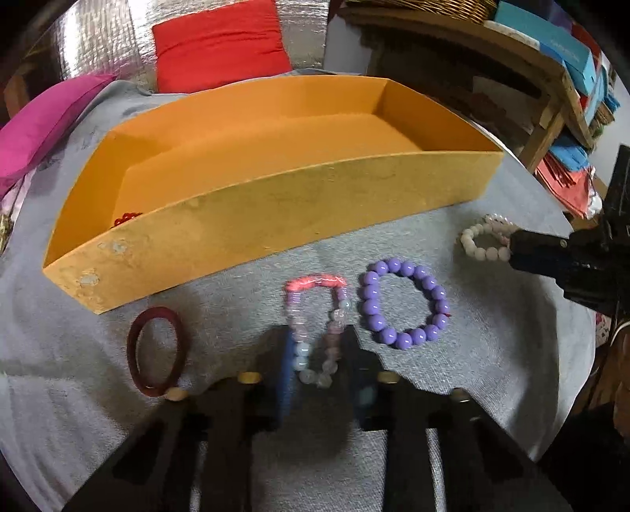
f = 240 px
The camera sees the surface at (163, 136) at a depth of 20.7 centimetres.
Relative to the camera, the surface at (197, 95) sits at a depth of 18.6 centimetres.
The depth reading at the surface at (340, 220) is 15.0 centimetres.
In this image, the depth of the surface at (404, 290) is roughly 14.5 centimetres.
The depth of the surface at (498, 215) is 20.0 centimetres.
